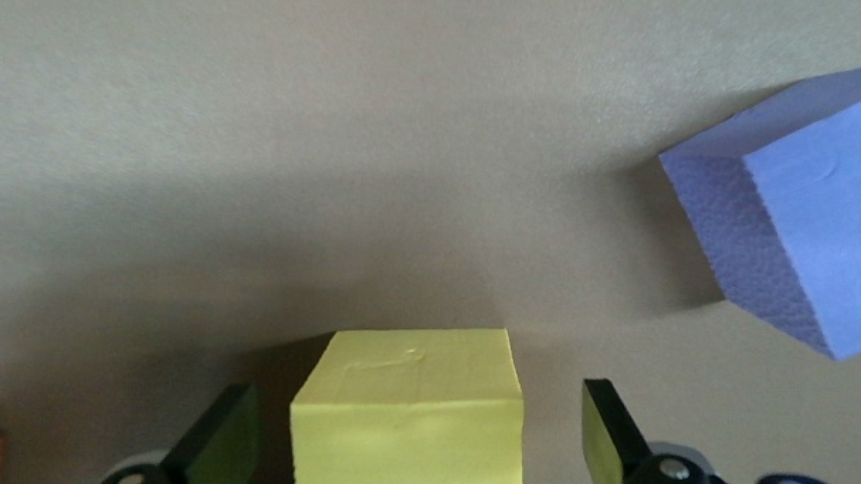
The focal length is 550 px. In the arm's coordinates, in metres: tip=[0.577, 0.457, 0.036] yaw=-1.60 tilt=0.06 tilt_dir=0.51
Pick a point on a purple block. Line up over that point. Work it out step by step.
Purple block: at (792, 189)
Spot straight below the gripper: (421, 391)
Error right in the image ~ 0.096 m
Error up in the image ~ 0.060 m
Image right, in the arm's axes = (cos(yaw), sin(yaw)) = (cos(-1.60), sin(-1.60)) = (-0.029, -1.000)
Image up, in the arm's axes = (-sin(yaw), cos(yaw)) = (1.000, -0.029)
Move = error right * image right + error up * image up = 0.096 * (-0.029, -1.000) + 0.060 * (1.000, -0.029) = (0.057, -0.098) m
New position = tip + move = (0.577, 0.457) + (0.057, -0.098) = (0.634, 0.359) m
Length of the move = sqrt(0.057**2 + (-0.098)**2) = 0.113 m
Lined up already (within 0.02 m)? 0.113 >= 0.02, so no
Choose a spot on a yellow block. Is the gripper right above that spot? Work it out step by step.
Yellow block: at (407, 416)
Spot straight below the gripper: (421, 391)
Error right in the image ~ 0.000 m
Error up in the image ~ 0.006 m, ignoring height (the point only appears below the landing spot because of the viewpoint)
Image right, in the arm's axes = (cos(yaw), sin(yaw)) = (cos(-1.60), sin(-1.60)) = (-0.029, -1.000)
Image up, in the arm's axes = (-sin(yaw), cos(yaw)) = (1.000, -0.029)
Move = error right * image right + error up * image up = 0.000 * (-0.029, -1.000) + 0.006 * (1.000, -0.029) = (0.006, 0.000) m
New position = tip + move = (0.577, 0.457) + (0.006, 0.000) = (0.583, 0.457) m
Length of the move = sqrt(0.006**2 + 0.000**2) = 0.006 m
Lined up (within 0.02 m)? 0.006 < 0.02, so yes
